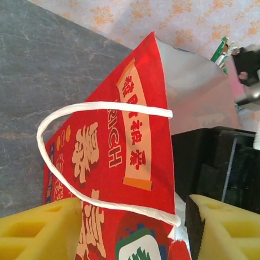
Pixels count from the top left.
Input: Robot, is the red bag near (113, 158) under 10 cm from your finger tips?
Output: yes
